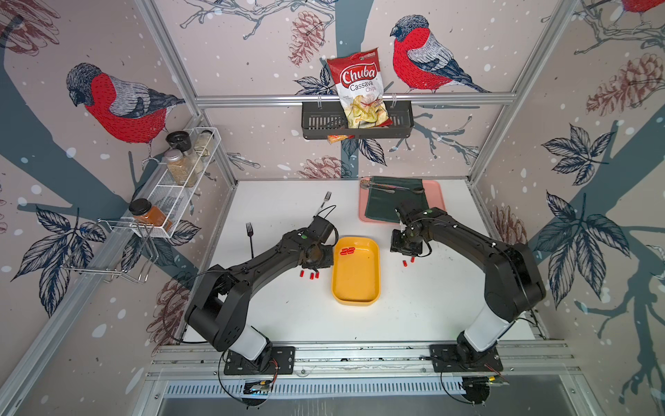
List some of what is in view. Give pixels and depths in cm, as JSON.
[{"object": "black fork", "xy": [249, 226], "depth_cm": 105.1}, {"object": "dark green cloth napkin", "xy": [388, 207], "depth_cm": 111.9}, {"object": "pink plastic tray", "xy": [434, 190], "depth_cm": 117.9}, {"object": "iridescent metal spoon", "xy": [367, 185], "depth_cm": 120.2}]
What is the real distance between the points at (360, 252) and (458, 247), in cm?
45.5
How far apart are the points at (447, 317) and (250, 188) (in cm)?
99.0
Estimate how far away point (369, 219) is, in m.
1.079
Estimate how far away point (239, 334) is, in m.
0.468
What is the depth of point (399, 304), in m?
0.853
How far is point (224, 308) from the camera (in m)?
0.438
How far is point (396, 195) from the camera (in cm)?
116.4
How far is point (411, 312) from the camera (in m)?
0.841
